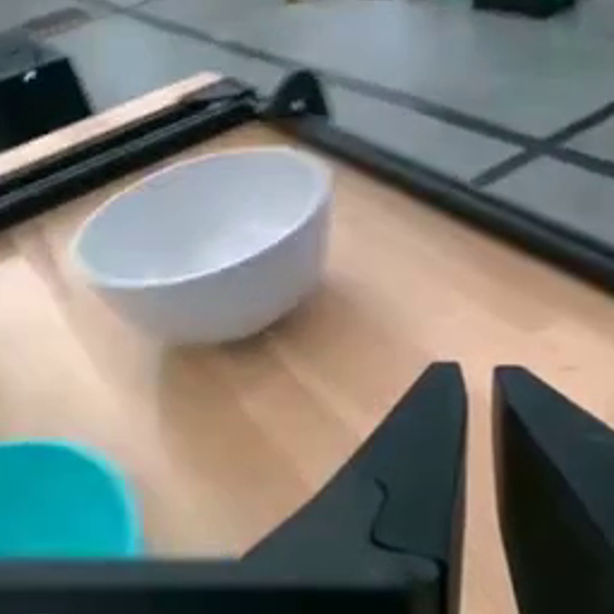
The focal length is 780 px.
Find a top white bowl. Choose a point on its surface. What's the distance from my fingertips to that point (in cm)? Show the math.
Where the fingertips would meet: at (484, 407), depth ≈ 10.9 cm
Top white bowl: at (202, 245), depth ≈ 52.9 cm
Ahead = object depth − fingertip depth = 52.9 − 10.9 = 42.0 cm
Right of the fingertips ≈ -15.1 cm
Down from the fingertips ≈ -3.8 cm
Total distance = √(ahead² + right² + down²) = √(42.0² + (-15.1)² + (-3.8)²) = 44.8 cm
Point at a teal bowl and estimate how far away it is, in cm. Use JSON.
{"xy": [20, 497], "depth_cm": 31.0}
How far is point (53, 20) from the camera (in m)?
4.261
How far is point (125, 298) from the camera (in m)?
0.407
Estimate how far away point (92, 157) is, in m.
0.696
